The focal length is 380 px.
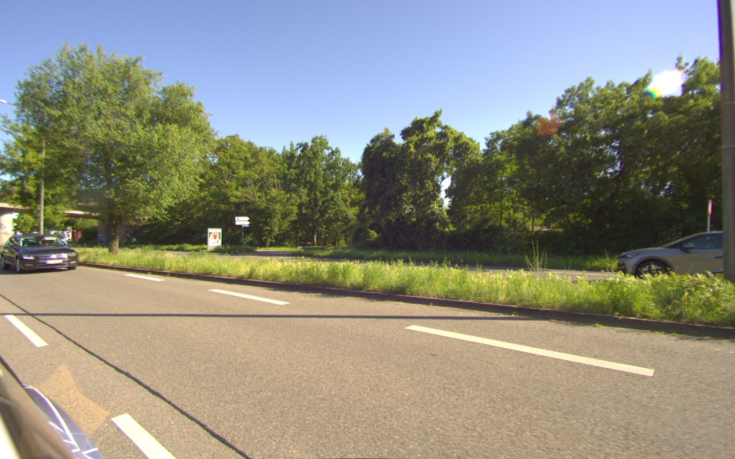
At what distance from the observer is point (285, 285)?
9.90 metres

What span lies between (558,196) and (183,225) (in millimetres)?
59130

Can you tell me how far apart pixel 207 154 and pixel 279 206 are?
2228 centimetres

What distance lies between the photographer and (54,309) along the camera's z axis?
7741 mm

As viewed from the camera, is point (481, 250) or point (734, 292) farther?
point (481, 250)

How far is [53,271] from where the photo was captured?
640 inches

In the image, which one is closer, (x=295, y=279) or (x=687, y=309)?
(x=687, y=309)

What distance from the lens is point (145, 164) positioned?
16785 millimetres

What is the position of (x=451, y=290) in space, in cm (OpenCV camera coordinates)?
(190, 130, 814)

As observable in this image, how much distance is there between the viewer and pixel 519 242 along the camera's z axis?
29.2 metres

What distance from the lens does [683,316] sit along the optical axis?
5.94 meters

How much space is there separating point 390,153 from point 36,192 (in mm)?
30605

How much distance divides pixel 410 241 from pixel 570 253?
483 inches

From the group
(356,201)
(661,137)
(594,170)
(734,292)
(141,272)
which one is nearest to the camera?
(734,292)

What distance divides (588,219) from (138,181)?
85.4 feet

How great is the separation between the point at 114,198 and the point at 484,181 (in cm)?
3605

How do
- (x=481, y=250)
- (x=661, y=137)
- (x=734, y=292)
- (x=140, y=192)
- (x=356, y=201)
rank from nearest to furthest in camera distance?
(x=734, y=292)
(x=140, y=192)
(x=661, y=137)
(x=481, y=250)
(x=356, y=201)

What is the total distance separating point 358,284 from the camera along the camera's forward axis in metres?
9.11

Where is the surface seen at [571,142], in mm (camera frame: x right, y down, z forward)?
(12452, -4952, 22665)

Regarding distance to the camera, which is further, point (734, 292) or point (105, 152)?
point (105, 152)

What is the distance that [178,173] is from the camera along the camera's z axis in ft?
63.6

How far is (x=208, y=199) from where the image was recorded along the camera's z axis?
52.4 meters

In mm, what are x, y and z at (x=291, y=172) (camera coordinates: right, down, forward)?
(-8906, -6934, 48581)
